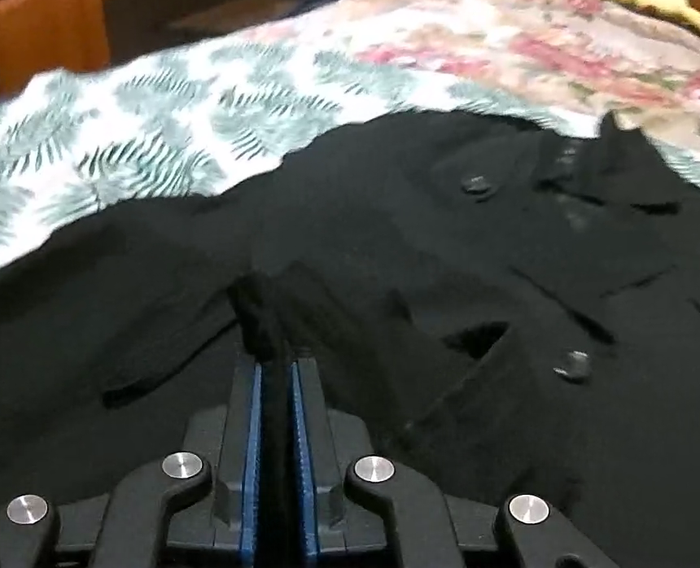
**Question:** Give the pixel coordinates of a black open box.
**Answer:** not visible

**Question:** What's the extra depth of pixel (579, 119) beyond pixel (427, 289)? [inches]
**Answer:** 11.5 inches

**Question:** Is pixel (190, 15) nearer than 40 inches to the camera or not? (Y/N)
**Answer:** N

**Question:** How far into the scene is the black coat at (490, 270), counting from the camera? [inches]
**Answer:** 12.4 inches

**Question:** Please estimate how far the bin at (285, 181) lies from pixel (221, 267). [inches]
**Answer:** can't see any bin

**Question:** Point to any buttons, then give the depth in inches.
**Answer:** (571, 365), 9.7 inches

